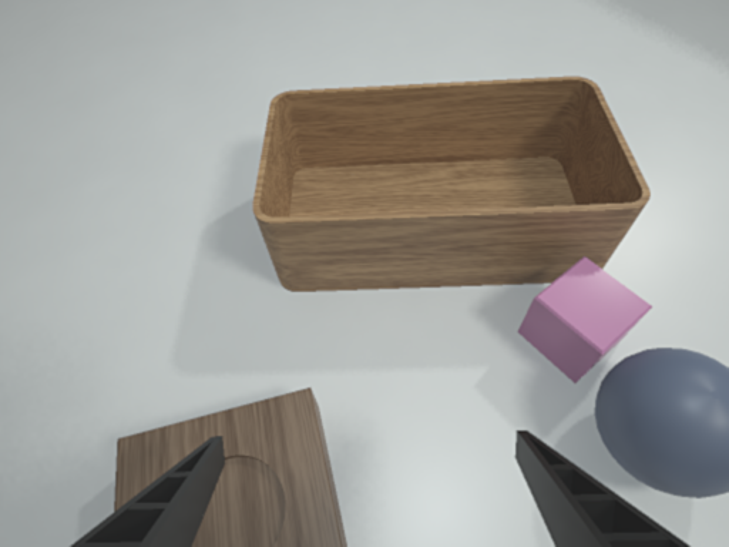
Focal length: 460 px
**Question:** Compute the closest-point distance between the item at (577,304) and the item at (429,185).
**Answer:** Roughly 0.7 cm.

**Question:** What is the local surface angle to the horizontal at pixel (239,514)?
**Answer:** Roughly 0°.

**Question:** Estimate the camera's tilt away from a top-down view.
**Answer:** Roughly 34°.

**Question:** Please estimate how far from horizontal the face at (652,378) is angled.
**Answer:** Roughly 38°.

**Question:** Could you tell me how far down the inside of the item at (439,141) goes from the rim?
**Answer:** Roughly 5.7 cm.

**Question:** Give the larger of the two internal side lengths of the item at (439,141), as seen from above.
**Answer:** Roughly 17.7 cm.

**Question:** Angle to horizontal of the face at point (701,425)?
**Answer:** Roughly 24°.

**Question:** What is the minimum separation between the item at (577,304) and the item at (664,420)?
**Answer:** Roughly 0.6 cm.

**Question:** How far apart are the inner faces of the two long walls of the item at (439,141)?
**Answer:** Roughly 9.4 cm.

